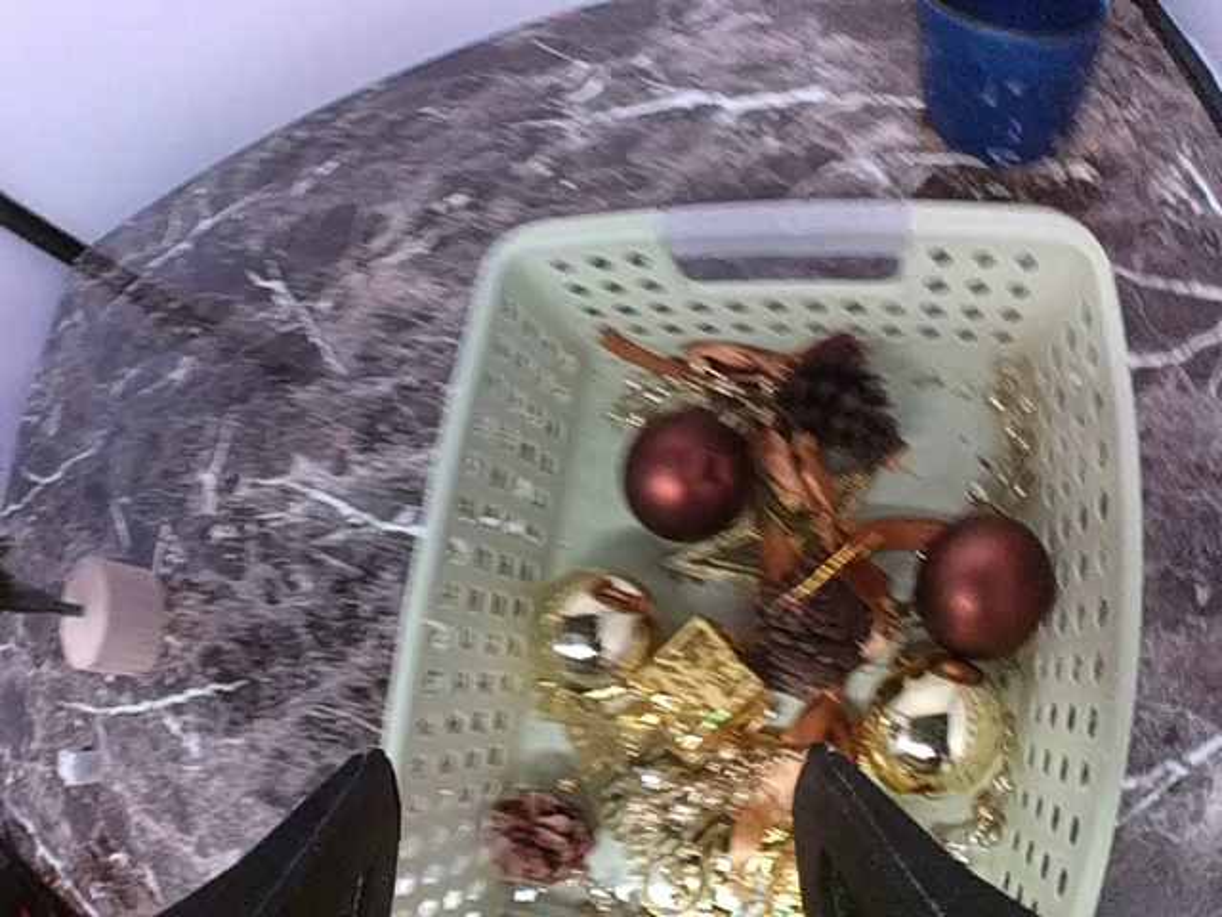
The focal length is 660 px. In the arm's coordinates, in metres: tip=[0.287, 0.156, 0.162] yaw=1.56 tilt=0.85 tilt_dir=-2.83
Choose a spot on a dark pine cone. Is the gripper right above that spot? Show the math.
Dark pine cone: at (541, 839)
Going straight down, the gripper lands at: (723, 734)
Error right in the picture ≈ -0.069 m
Error up in the picture ≈ -0.042 m
Picture right, in the arm's axes = (cos(yaw), sin(yaw)) = (cos(1.56), sin(1.56)) = (0.011, 1.000)
Picture up, in the arm's axes = (-sin(yaw), cos(yaw)) = (-1.000, 0.011)
Move = error right × picture right + error up × picture up = -0.069 × (0.011, 1.000) + (-0.042) × (-1.000, 0.011) = (0.041, -0.069) m
Goal = tip + move = (0.287, 0.156) + (0.041, -0.069) = (0.328, 0.087) m
Length of the move = √(0.041² + (-0.069)²) = 0.080 m
Lined up (within 0.02 m)? 0.080 ≥ 0.02, so no
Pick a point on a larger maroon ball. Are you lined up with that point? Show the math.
Larger maroon ball: at (690, 463)
Going straight down, the gripper lands at: (723, 734)
Error right in the picture ≈ -0.006 m
Error up in the picture ≈ 0.090 m
Picture right, in the arm's axes = (cos(yaw), sin(yaw)) = (cos(1.56), sin(1.56)) = (0.011, 1.000)
Picture up, in the arm's axes = (-sin(yaw), cos(yaw)) = (-1.000, 0.011)
Move = error right × picture right + error up × picture up = -0.006 × (0.011, 1.000) + 0.090 × (-1.000, 0.011) = (-0.090, -0.005) m
Goal = tip + move = (0.287, 0.156) + (-0.090, -0.005) = (0.197, 0.151) m
Length of the move = √((-0.090)² + (-0.005)²) = 0.090 m
Lined up (within 0.02 m)? 0.090 ≥ 0.02, so no
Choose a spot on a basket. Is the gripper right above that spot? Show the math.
Basket: at (982, 285)
Going straight down, the gripper lands at: (723, 734)
Error right in the picture ≈ 0.104 m
Error up in the picture ≈ 0.134 m
Picture right, in the arm's axes = (cos(yaw), sin(yaw)) = (cos(1.56), sin(1.56)) = (0.011, 1.000)
Picture up, in the arm's axes = (-sin(yaw), cos(yaw)) = (-1.000, 0.011)
Move = error right × picture right + error up × picture up = 0.104 × (0.011, 1.000) + 0.134 × (-1.000, 0.011) = (-0.133, 0.105) m
Goal = tip + move = (0.287, 0.156) + (-0.133, 0.105) = (0.154, 0.261) m
Length of the move = √((-0.133)² + 0.105²) = 0.169 m
Lined up (within 0.02 m)? 0.169 ≥ 0.02, so no
